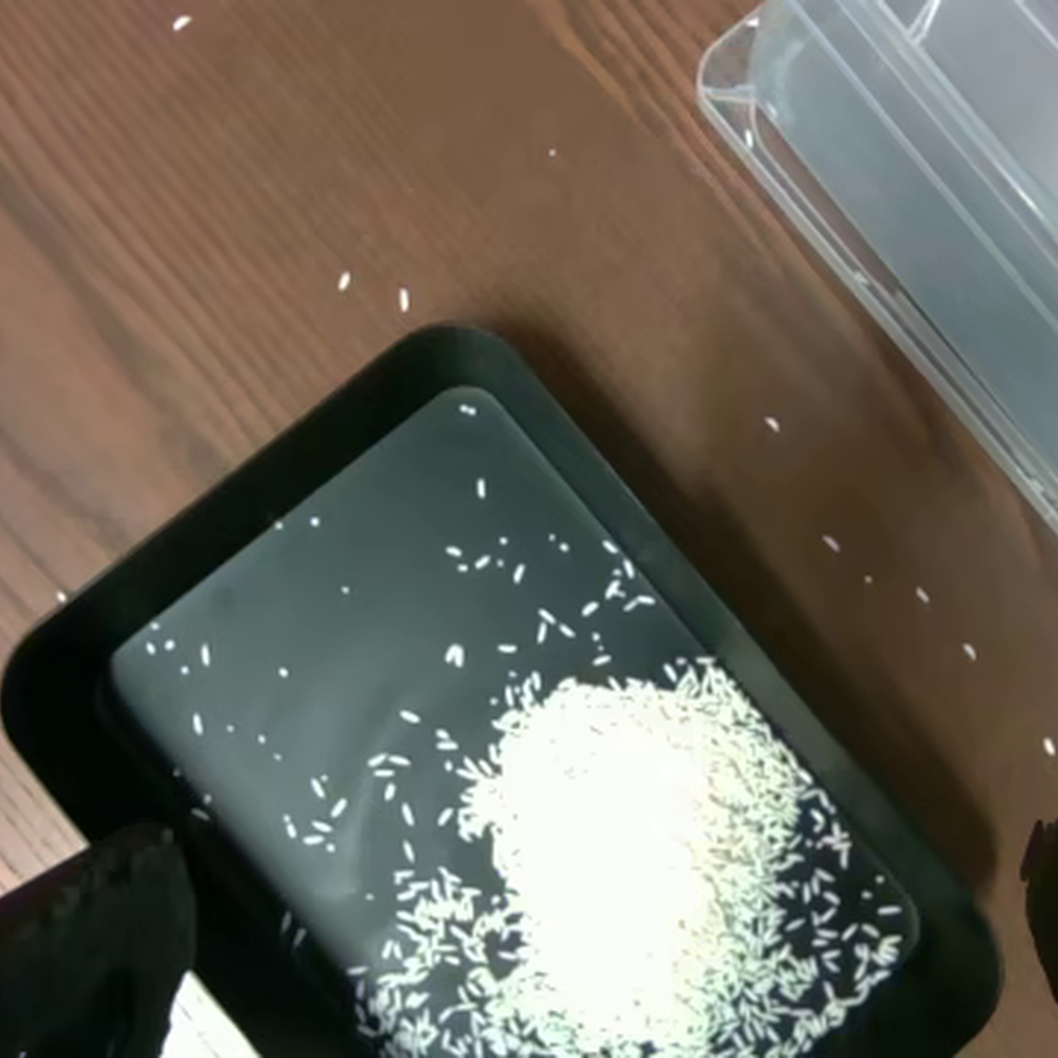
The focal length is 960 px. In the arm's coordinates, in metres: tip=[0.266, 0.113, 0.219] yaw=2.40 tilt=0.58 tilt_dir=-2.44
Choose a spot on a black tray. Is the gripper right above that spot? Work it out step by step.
Black tray: at (239, 577)
Spot straight below the gripper: (545, 708)
Error right in the image ≈ -0.104 m
Error up in the image ≈ 0.043 m
Image right, in the arm's axes = (cos(yaw), sin(yaw)) = (cos(2.40), sin(2.40)) = (-0.737, 0.675)
Image up, in the arm's axes = (-sin(yaw), cos(yaw)) = (-0.675, -0.737)
Move = error right · image right + error up · image up = -0.104 · (-0.737, 0.675) + 0.043 · (-0.675, -0.737) = (0.048, -0.102) m
New position = tip + move = (0.266, 0.113) + (0.048, -0.102) = (0.314, 0.011) m
Distance to move = √(0.048² + (-0.102)²) = 0.113 m
Lined up (within 0.02 m)? 0.113 ≥ 0.02, so no
